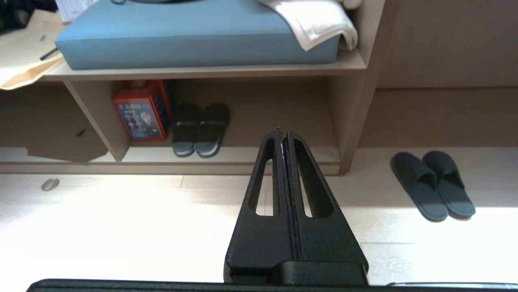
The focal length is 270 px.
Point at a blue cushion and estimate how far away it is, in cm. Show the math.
Pixel: (198, 33)
Opposite edges: (59, 35), (291, 31)
Span in pixels = √((291 - 59)² + (35 - 31)²) = 232 px
True span ≈ 58.3 cm
Distance = focal length × true span / span in pixels = 270 × 58.3 / 232 = 67.8 cm
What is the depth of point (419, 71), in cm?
119.9
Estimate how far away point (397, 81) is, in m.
1.242
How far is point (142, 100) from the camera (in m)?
0.885
